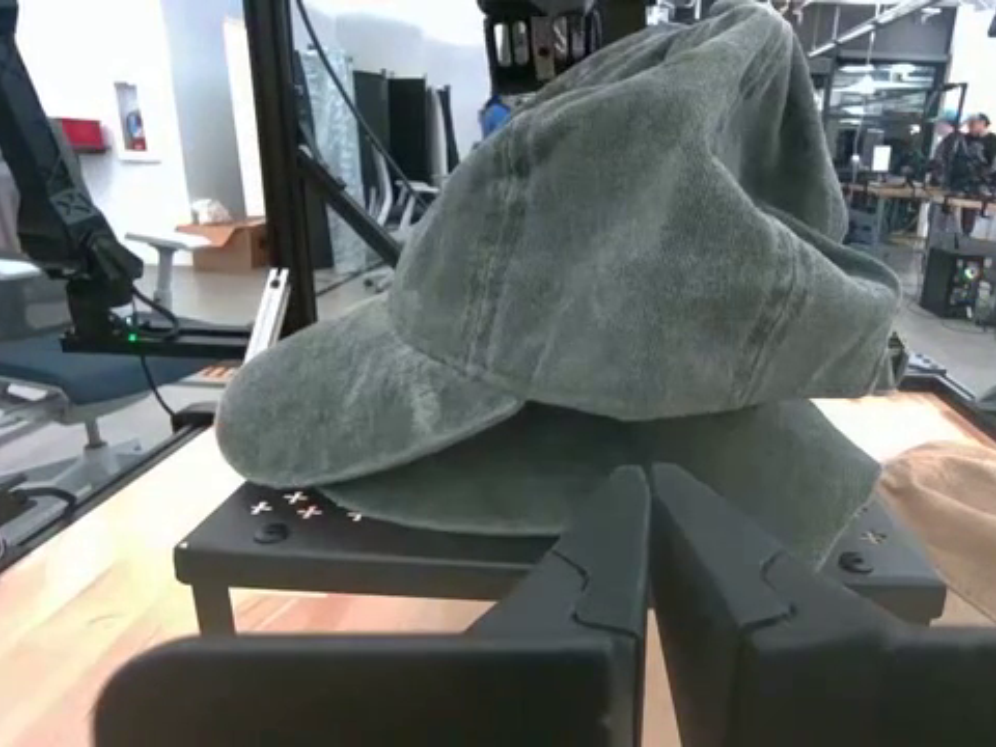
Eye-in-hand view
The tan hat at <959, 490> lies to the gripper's right.
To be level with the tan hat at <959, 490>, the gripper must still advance 25.2 cm.
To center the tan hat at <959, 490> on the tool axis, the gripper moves 20.9 cm to the right and 14.6 cm down.
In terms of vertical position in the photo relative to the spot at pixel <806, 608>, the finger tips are further up.
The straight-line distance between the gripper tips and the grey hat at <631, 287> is 6.0 cm.
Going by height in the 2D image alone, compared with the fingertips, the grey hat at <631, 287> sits higher.
